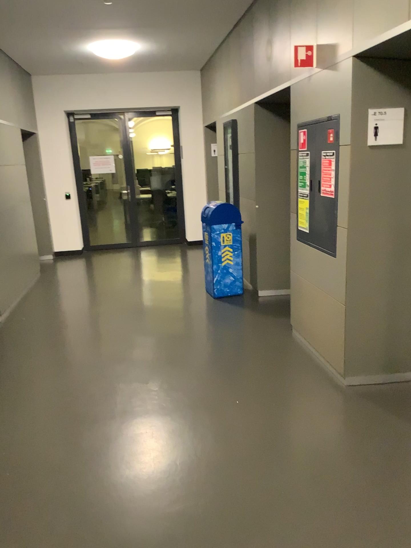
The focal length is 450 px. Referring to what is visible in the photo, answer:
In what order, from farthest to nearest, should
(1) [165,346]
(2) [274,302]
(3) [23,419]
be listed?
(2) [274,302] > (1) [165,346] > (3) [23,419]

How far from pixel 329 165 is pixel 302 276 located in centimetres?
101

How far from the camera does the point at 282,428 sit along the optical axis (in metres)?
2.65

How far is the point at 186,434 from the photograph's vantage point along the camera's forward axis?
2633 millimetres

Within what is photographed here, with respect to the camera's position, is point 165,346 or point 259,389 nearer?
point 259,389

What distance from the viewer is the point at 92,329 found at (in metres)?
4.36

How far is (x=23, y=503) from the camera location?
217 cm

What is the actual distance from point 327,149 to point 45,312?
336 cm

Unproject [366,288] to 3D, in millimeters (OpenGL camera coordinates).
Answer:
(1045, -136, -2938)

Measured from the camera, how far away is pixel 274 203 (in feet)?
16.3

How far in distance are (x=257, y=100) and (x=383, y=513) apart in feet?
11.9

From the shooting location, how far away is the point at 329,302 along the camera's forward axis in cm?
319

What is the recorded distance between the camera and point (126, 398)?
3068 mm

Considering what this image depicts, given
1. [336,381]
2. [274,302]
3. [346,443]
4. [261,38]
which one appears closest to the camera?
[346,443]

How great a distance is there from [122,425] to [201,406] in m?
0.51

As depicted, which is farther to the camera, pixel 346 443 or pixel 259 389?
pixel 259 389

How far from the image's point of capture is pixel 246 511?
2047mm

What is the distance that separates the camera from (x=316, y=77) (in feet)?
10.2

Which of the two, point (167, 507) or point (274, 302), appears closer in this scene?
point (167, 507)

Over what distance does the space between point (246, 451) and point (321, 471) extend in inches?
15.8

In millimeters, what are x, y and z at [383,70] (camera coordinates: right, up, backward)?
(1030, 1138, -2617)

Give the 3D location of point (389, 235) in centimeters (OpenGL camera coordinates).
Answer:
(116, 20, -285)

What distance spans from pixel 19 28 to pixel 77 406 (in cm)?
386
